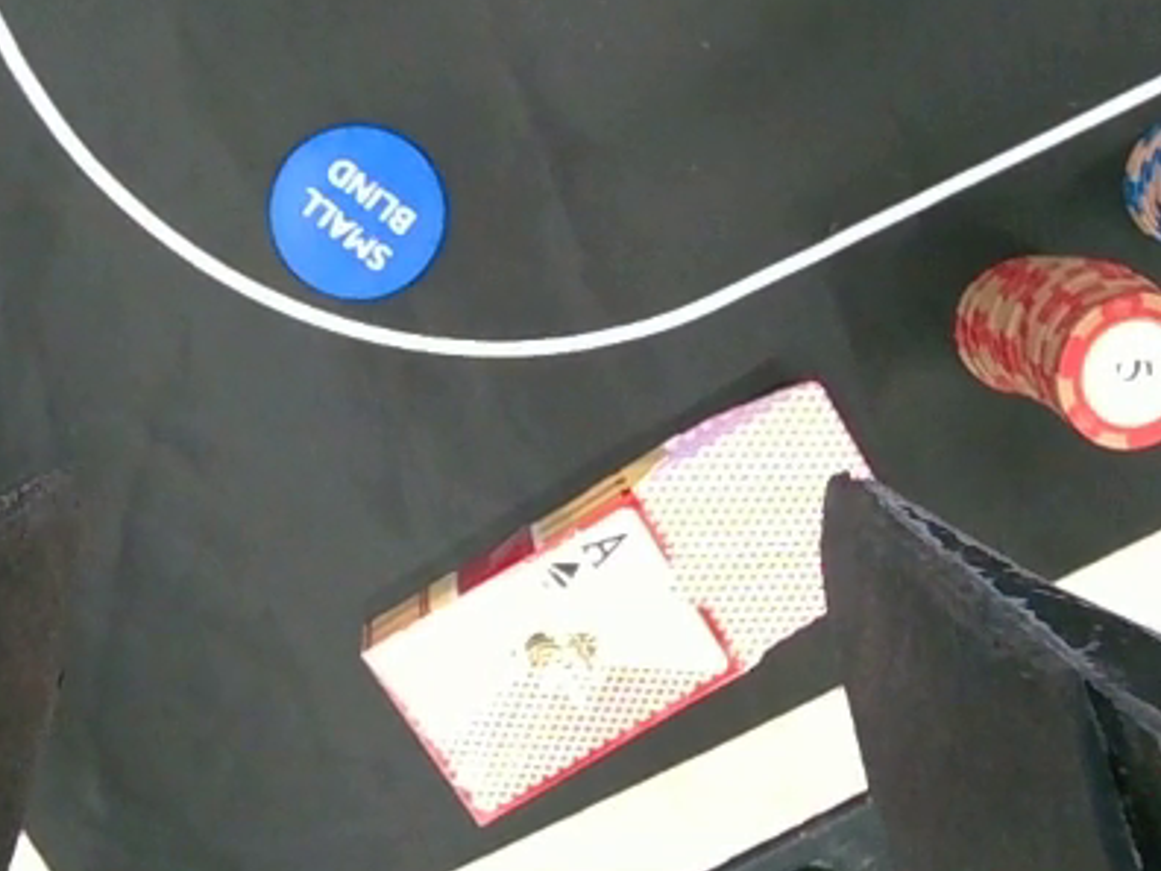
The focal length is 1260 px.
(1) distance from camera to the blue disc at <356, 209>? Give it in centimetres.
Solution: The range from the camera to the blue disc at <356, 209> is 35.3 centimetres.
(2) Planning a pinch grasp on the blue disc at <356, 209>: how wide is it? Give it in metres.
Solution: A gripper closing on the blue disc at <356, 209> needs an opening of about 0.048 metres.
